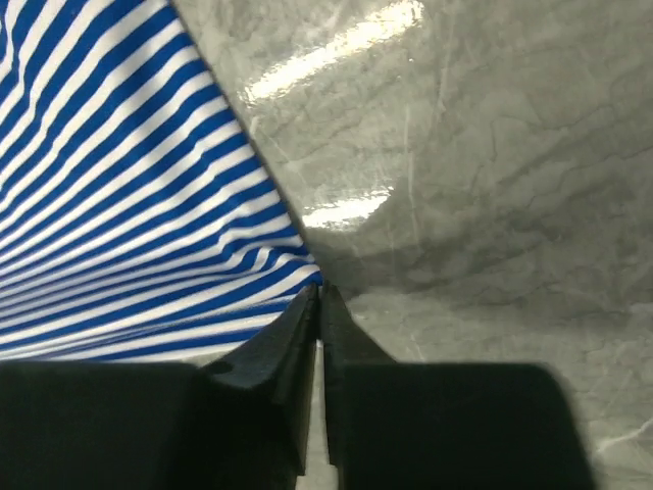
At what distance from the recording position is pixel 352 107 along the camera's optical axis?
126mm

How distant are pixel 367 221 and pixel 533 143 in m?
0.06

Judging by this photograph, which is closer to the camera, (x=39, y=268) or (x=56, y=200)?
(x=56, y=200)

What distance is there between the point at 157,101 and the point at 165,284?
9.1cm

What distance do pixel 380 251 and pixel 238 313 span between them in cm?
8.2

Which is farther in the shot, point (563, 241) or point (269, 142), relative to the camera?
point (269, 142)

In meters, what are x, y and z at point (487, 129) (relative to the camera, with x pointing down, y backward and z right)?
(-0.032, -0.111, 0.042)

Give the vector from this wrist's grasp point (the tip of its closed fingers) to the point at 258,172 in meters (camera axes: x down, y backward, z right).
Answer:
(-0.046, -0.004, -0.024)

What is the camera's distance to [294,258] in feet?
0.54

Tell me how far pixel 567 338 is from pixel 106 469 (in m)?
0.14

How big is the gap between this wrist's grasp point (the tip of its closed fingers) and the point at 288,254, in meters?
0.02

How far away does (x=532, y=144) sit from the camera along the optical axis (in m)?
0.11

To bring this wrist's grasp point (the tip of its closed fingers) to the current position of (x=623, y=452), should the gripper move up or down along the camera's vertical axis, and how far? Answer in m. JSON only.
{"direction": "down", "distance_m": 0.056}

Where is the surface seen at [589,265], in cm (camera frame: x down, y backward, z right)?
(0.7, -11.6, 7.4)

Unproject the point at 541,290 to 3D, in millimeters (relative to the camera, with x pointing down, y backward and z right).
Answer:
(15, -126, 65)

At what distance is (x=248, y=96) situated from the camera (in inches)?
5.54

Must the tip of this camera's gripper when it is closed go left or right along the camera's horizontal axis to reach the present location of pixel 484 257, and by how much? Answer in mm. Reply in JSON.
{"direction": "right", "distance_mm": 54}

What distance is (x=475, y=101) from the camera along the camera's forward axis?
0.358 feet

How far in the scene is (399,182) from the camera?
13.0cm

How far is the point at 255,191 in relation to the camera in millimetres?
156

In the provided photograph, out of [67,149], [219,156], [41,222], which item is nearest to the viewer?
[219,156]

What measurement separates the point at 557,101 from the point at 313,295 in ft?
0.29

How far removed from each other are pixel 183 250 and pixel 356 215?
0.298 feet

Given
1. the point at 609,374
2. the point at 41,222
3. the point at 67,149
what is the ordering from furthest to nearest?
the point at 41,222 > the point at 67,149 > the point at 609,374

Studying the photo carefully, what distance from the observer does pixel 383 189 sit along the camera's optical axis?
13.4cm

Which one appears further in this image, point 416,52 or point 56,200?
point 56,200

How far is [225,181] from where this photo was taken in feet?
0.52
